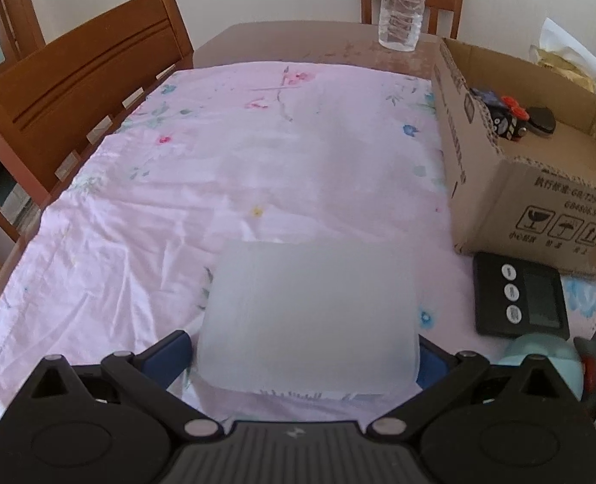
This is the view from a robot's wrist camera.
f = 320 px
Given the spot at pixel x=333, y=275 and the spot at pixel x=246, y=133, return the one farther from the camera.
I'd go with the spot at pixel x=246, y=133.
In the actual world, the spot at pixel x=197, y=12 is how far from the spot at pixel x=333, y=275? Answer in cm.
Estimated: 140.8 cm.
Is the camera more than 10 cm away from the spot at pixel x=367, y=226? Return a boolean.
true
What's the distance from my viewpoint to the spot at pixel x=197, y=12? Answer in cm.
104.3 cm.
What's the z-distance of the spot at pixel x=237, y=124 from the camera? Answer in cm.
I'd estimate 26.8 cm.
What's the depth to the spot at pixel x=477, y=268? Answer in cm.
Approximately 16.3 cm.
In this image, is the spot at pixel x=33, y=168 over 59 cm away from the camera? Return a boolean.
false
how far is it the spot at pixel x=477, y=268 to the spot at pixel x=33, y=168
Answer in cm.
Just about 42.1 cm.
